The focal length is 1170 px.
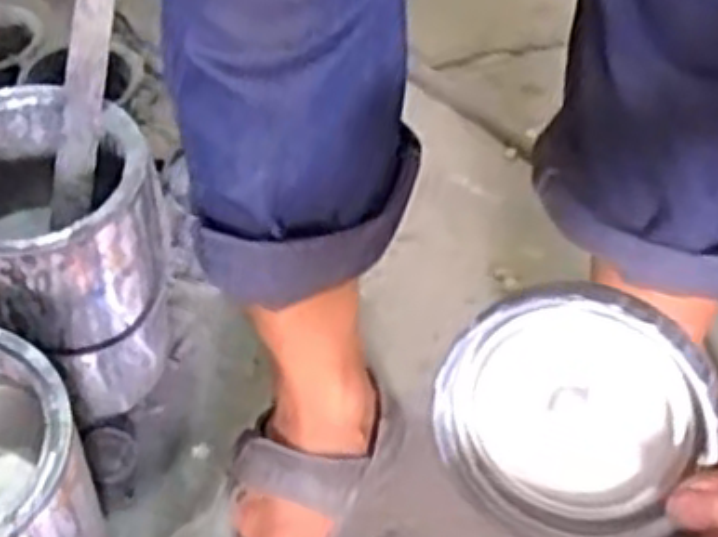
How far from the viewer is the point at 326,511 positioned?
765mm

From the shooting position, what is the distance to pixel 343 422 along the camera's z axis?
0.767m

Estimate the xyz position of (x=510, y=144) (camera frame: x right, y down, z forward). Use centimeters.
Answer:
(14.2, -11.7, 111.7)

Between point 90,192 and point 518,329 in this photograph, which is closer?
point 518,329

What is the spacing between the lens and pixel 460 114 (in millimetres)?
1143

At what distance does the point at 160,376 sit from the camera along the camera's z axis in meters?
0.916

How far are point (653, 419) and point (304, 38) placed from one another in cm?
25.5

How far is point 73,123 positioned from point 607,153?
38.3 centimetres

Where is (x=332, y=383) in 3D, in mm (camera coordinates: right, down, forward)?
(-18, 76, 763)

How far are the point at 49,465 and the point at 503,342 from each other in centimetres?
31.1

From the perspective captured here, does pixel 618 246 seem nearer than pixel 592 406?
No

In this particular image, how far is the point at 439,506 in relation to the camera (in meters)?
0.847

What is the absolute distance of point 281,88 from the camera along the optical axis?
58.4 centimetres

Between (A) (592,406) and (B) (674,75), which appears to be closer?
(A) (592,406)

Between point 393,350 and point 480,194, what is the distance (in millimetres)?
185

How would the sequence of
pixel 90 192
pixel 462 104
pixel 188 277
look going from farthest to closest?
pixel 462 104 > pixel 188 277 > pixel 90 192

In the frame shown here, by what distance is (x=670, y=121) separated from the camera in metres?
0.618

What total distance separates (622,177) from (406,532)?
1.005 ft

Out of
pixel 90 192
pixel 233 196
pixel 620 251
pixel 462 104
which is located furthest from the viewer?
pixel 462 104

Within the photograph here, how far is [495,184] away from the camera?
42.01 inches

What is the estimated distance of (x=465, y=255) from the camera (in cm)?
101.8

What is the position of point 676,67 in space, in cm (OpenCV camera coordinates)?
(15.6, -9.9, 59.2)

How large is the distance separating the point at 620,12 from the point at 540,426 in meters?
0.268
